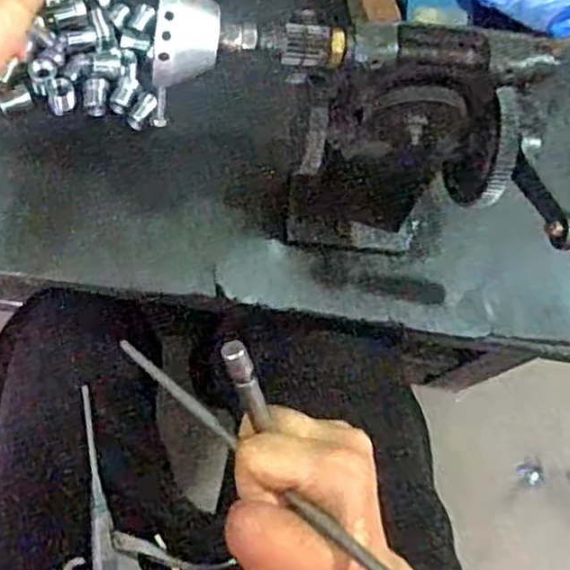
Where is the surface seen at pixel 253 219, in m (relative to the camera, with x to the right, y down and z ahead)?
(-0.024, -0.047, 0.478)

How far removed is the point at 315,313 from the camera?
47.8 cm

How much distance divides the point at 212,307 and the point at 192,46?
196mm

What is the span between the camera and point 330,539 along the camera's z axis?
0.317 metres

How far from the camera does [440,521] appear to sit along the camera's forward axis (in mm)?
550

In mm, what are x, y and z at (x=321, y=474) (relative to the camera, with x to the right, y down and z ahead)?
(11, 77, 319)

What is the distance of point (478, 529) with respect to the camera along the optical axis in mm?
1141

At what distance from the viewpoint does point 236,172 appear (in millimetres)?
473

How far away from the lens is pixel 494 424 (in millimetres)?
1149

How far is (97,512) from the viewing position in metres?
0.500

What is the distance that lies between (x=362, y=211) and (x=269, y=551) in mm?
244

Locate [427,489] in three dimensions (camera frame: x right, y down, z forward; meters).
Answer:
(0.092, 0.138, 0.553)

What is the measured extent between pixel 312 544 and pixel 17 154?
1.035 ft

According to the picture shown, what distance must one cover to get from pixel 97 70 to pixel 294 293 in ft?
0.699

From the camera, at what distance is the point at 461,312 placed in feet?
1.651

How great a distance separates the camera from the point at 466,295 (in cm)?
50.5

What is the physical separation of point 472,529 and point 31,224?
2.922 feet
